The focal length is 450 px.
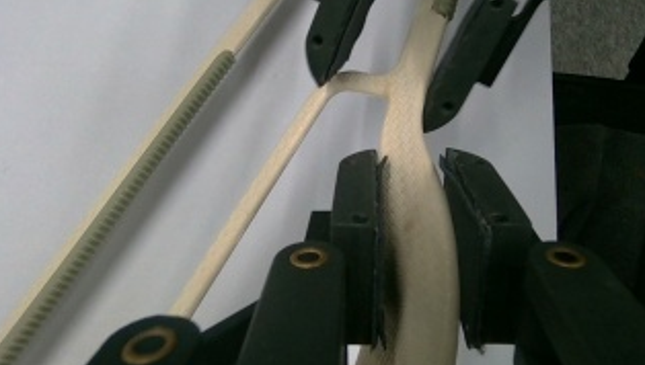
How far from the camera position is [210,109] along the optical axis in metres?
0.171

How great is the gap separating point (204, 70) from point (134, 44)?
37 mm

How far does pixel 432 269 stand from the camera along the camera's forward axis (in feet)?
0.257

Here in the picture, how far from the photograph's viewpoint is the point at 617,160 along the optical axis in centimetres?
23.0

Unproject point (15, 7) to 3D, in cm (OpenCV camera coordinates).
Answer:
(-12.8, -7.4, 19.6)

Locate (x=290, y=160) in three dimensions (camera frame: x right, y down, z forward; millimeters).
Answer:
(-11, -8, 161)

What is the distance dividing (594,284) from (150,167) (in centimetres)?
14.3

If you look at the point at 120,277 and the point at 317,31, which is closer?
the point at 317,31

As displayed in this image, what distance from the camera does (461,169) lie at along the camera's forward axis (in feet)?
0.296

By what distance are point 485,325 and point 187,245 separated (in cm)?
11.0

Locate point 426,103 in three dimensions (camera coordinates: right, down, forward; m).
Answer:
(0.023, -0.018, 0.098)

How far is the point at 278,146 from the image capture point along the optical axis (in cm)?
16.1

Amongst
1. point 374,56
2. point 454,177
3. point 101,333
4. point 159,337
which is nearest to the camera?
point 159,337

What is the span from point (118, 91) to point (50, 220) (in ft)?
0.172

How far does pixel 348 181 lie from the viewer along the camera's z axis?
8.8 cm

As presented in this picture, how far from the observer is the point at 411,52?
107 mm

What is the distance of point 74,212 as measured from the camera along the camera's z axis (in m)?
0.164

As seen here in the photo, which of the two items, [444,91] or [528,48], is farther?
[528,48]

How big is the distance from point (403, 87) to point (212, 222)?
8.6 centimetres

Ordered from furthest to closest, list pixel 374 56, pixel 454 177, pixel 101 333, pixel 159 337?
pixel 374 56 > pixel 101 333 > pixel 454 177 > pixel 159 337

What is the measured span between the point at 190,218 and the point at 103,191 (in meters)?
0.033

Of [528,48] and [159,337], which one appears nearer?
[159,337]

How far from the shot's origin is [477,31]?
10.2 centimetres
